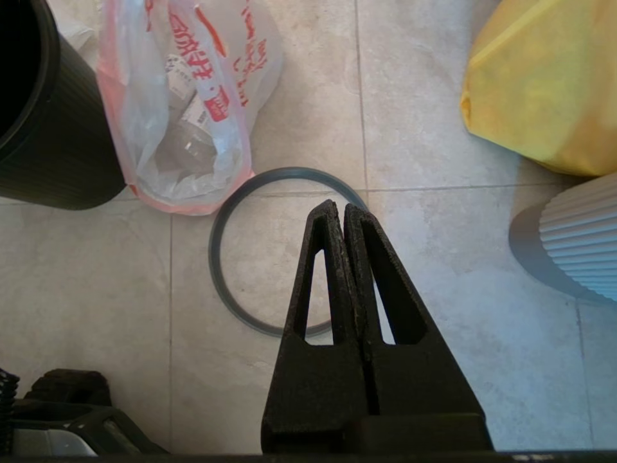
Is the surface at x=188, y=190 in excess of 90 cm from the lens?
No
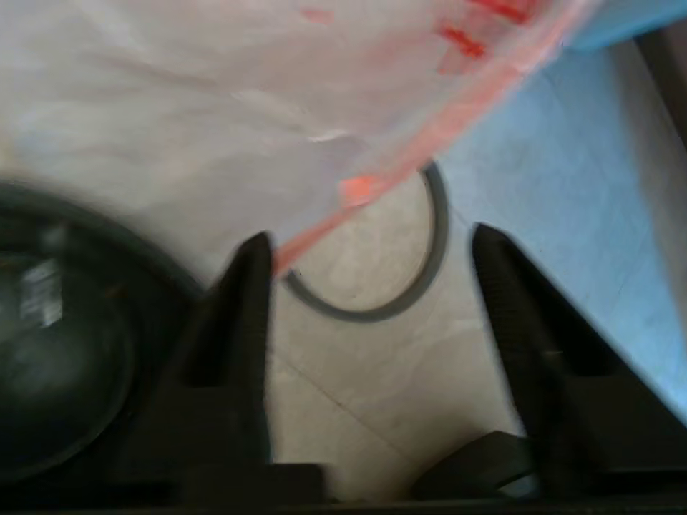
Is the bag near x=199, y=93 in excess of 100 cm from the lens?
No
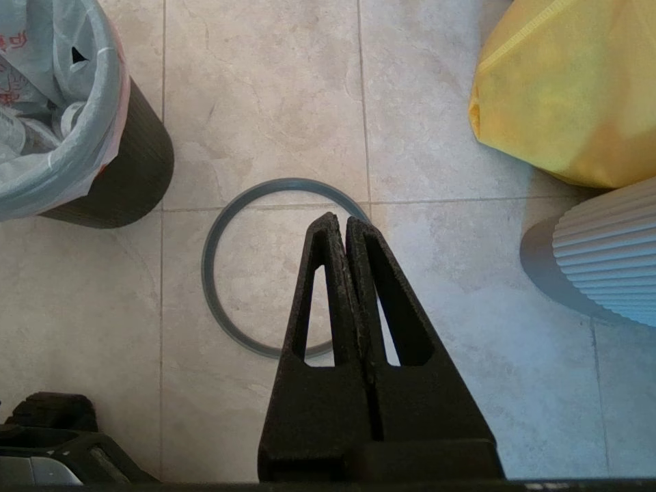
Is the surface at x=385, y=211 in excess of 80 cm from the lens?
No
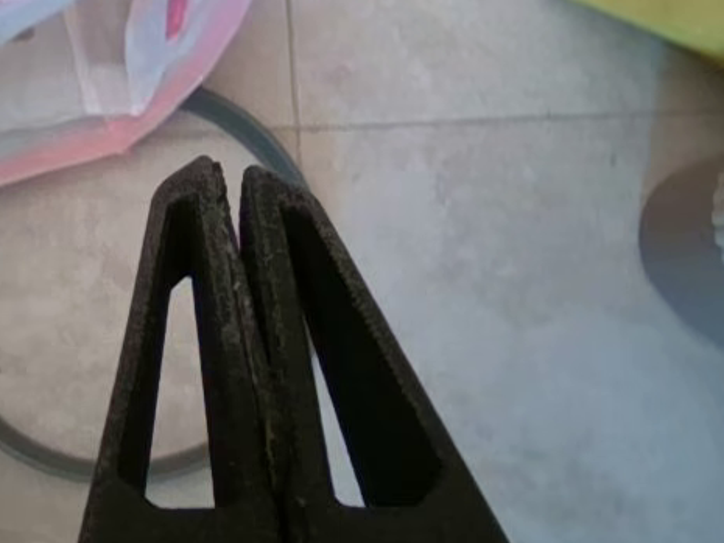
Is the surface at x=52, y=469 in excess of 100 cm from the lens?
No
